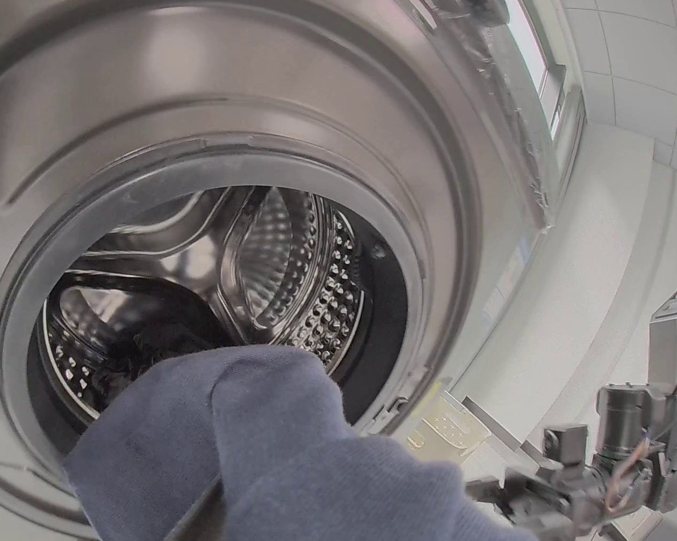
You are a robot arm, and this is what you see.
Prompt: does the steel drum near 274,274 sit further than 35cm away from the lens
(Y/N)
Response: Y

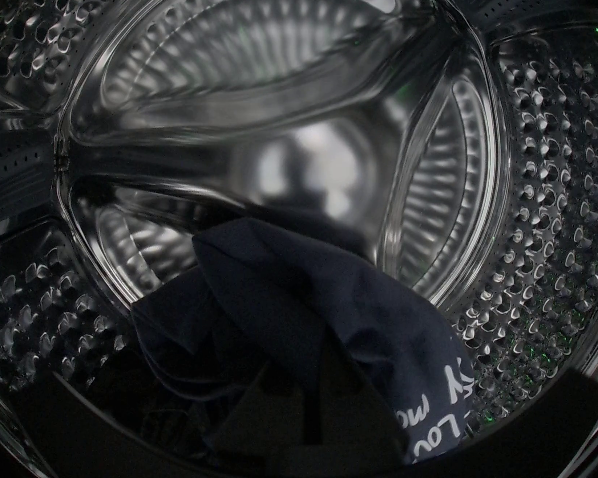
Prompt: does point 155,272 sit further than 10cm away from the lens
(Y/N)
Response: Y

